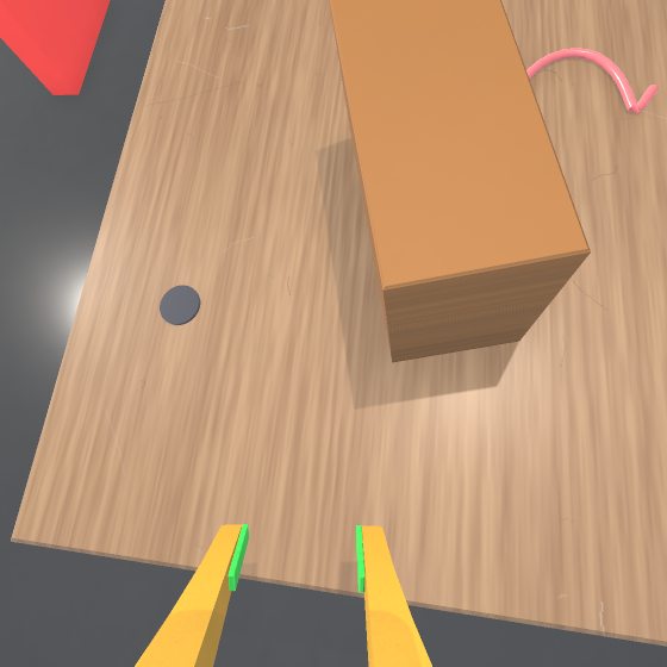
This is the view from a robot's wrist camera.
**Question:** Report the point-to-point distance between the coin near (180, 305) and the block near (453, 173). Use a full sentence.
**Answer:** The distance from the coin near (180, 305) to the block near (453, 173) is 15.4 centimetres.

**Question:** What is the distance between the camera and the coin near (180, 305)? Use a full sentence.
**Answer:** Seen from the camera, the coin near (180, 305) lies at a depth of 23.6 centimetres.

**Question:** Estimate the camera's range to the point at (365, 482). Tell me briefly.
**Answer:** The scene depth at the point at (365, 482) is 19.8 centimetres.

**Question:** What depth does the camera see the block near (453, 173) at? Tell me briefly.
**Answer:** The depth of the block near (453, 173) is 13.9 centimetres.

**Question:** which is nearer, the point at (250, 528) or the point at (629, 17)
Use a full sentence.
**Answer:** The nearer to the camera, of the point at (250, 528) and the point at (629, 17), is the point at (250, 528).

**Question:** What's the range from the camera to the point at (568, 366)? Use a full sentence.
**Answer:** Relative to the camera, the point at (568, 366) sits at a depth of 20.0 centimetres.

**Question:** Give me the depth of the point at (151, 29). Use a full sentence.
**Answer:** Along the camera's viewing axis, the point at (151, 29) is 125.6 centimetres out.

**Question:** From this vantage point, how far off is the point at (105, 400)? Use a full sentence.
**Answer:** In camera coordinates, the point at (105, 400) has a depth of 22.9 centimetres.

